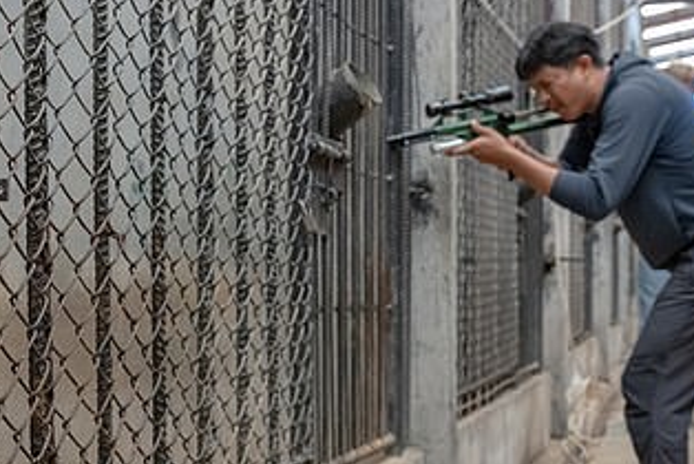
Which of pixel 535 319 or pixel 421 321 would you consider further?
pixel 535 319

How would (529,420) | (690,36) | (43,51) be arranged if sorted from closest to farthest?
(43,51)
(529,420)
(690,36)

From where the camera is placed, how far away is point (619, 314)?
15.7m

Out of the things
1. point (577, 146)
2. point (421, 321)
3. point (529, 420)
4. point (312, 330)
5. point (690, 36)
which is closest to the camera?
point (312, 330)

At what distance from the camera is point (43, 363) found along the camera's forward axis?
2095 mm

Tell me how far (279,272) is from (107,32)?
1.06 m

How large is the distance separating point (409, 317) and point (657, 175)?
115 centimetres

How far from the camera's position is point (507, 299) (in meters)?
6.80

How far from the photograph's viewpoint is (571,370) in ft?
28.8

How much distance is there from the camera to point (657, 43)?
1477 inches

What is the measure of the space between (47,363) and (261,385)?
1163 mm

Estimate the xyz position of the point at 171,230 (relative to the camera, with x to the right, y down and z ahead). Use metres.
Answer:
(-0.49, 0.00, 3.75)

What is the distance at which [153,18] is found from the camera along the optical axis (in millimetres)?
2533

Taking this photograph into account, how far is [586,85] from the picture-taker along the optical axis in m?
4.73

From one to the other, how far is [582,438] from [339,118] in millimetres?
5359

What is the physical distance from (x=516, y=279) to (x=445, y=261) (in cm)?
305

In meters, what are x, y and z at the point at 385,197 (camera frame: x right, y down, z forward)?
(0.12, -0.10, 4.17)

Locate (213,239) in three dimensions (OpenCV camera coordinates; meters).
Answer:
(-0.28, 0.02, 2.79)

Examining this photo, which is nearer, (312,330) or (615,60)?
(312,330)

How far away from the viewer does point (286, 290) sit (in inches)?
128

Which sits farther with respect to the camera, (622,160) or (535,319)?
(535,319)

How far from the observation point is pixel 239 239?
2.89m

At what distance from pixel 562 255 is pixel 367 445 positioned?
496cm
